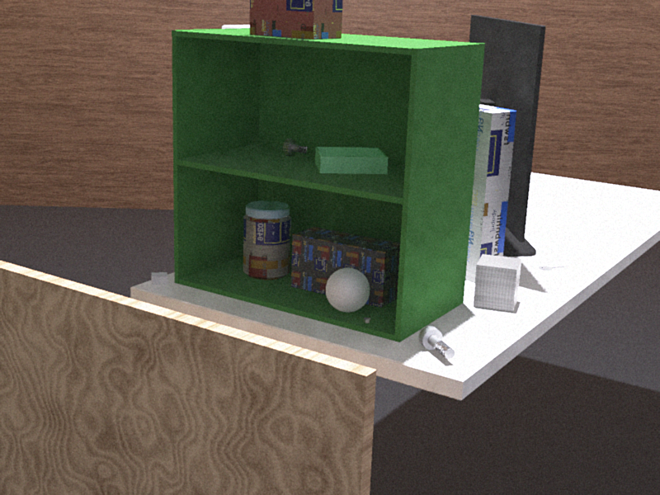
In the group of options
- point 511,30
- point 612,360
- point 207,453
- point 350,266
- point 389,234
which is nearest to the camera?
point 207,453

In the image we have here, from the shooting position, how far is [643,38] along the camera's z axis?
15.228 feet

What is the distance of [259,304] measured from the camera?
4.631 feet

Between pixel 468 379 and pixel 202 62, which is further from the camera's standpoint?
pixel 202 62

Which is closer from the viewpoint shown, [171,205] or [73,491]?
[73,491]

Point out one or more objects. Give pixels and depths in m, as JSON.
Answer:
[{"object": "ball", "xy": [347, 289], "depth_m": 1.334}, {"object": "box", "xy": [345, 252], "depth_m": 1.408}]

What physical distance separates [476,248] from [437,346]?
358mm

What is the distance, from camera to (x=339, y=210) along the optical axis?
155.1cm

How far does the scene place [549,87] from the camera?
4697 mm

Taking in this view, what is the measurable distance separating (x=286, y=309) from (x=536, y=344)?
1.945 meters

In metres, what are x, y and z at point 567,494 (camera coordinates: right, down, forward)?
(0.577, 0.601, 2.206)

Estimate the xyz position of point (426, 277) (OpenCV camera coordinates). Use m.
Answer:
(0.141, 0.044, 1.322)

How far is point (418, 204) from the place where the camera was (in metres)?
1.255

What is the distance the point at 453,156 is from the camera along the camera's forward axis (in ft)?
4.344

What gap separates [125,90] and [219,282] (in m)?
3.378

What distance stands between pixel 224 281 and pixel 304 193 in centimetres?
21.9

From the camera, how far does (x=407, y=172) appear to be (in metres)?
1.219

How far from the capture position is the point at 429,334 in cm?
125.4
